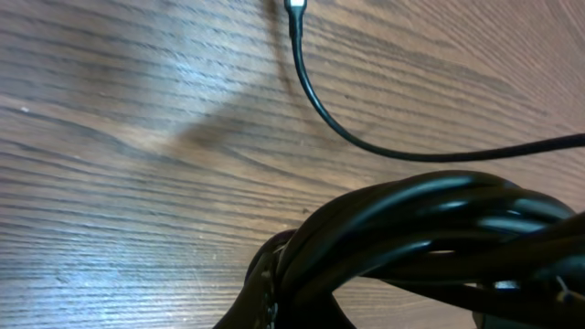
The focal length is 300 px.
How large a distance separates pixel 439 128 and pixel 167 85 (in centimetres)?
21.1

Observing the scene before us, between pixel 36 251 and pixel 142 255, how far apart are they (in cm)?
4.5

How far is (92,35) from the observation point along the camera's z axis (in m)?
0.127

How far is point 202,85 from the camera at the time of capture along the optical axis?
0.153 metres

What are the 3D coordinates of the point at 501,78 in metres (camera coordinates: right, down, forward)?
(0.194, -0.081, 0.274)

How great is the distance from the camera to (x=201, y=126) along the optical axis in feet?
0.518

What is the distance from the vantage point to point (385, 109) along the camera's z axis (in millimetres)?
216

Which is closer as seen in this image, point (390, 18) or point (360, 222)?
point (360, 222)

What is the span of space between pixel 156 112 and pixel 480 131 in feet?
0.908

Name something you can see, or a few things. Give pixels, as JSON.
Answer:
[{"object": "cables", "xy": [412, 228]}]

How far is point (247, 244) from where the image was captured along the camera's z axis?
18.8 cm

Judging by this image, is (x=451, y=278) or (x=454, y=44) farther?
(x=454, y=44)

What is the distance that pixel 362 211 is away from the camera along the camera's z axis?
3.25 inches

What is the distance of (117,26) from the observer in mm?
131

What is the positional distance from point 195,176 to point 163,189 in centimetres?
1.7

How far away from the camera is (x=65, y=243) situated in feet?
0.461

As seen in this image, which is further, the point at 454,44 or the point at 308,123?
the point at 454,44

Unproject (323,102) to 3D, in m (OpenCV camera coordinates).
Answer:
(0.019, -0.040, 0.190)
